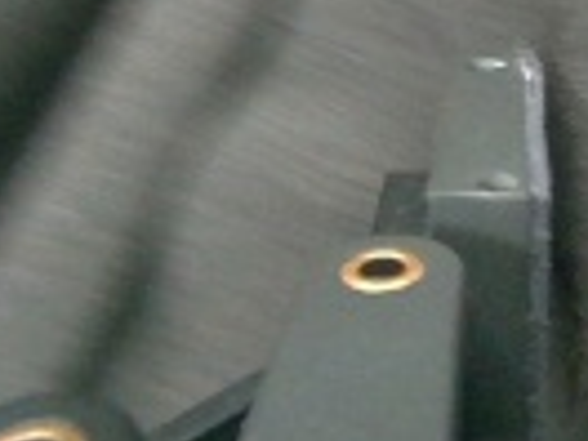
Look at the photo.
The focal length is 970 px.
What distance separates the spot at pixel (501, 126) from the spot at pixel (309, 403)?
A: 0.06 m
B: 0.04 m
-> B
What distance separates the spot at pixel (73, 412) from the spot at pixel (407, 345)?
A: 0.01 m
B: 0.02 m
-> B
What distance separates the spot at pixel (314, 345) from the spot at pixel (434, 278)? A rough figure will do.
-> 0.01 m
What distance is the spot at pixel (73, 412) from the camera at?
A: 0.07 m
B: 0.01 m
C: 0.02 m
D: 0.04 m
-> A
Guess how far the spot at pixel (309, 403) is from the lens.
A: 0.06 m
B: 0.04 m
-> A
What's farther from the viewpoint: the spot at pixel (314, 345) or the spot at pixel (501, 126)?
A: the spot at pixel (501, 126)
B: the spot at pixel (314, 345)
-> A
